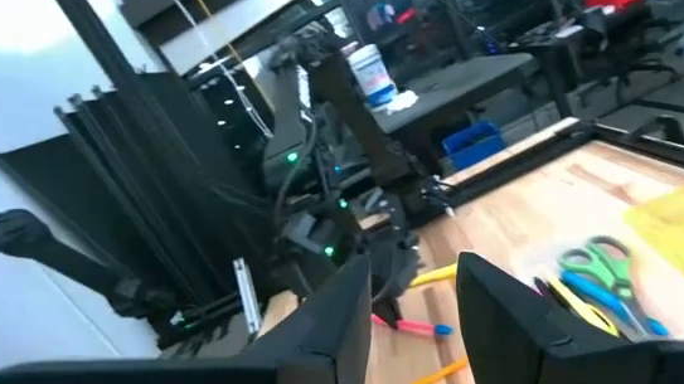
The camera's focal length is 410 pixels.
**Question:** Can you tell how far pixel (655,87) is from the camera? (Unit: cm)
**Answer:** about 289.3 cm

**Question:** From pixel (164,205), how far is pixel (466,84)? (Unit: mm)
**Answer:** about 2341 mm

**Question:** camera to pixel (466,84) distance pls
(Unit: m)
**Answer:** about 1.126 m

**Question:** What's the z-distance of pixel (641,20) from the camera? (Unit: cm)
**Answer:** about 297.3 cm

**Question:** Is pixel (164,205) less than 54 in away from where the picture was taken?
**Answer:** nope

